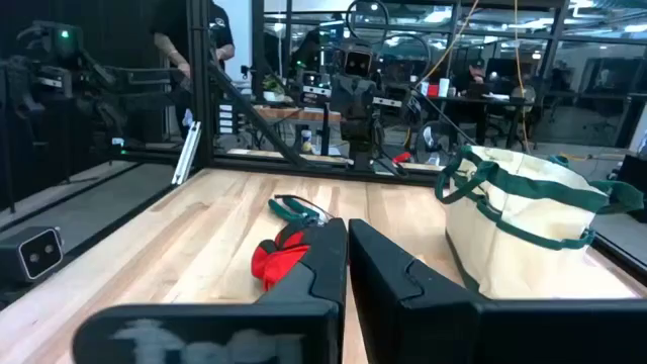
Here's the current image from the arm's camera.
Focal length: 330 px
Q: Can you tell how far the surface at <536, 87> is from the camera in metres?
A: 3.82 m.
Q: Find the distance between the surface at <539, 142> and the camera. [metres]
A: 4.27 m.
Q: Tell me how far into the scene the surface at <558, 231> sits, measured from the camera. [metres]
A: 0.31 m.
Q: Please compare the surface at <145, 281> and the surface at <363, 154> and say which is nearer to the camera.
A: The surface at <145, 281>.
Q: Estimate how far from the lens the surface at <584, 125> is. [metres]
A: 4.10 m.
